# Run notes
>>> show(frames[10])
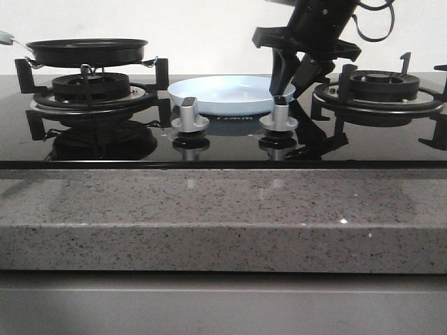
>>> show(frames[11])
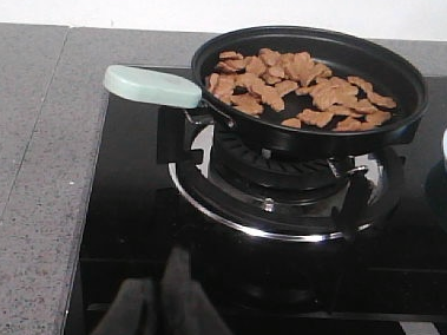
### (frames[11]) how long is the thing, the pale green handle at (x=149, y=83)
About 0.060 meters.

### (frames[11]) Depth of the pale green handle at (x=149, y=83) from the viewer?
About 0.329 meters.

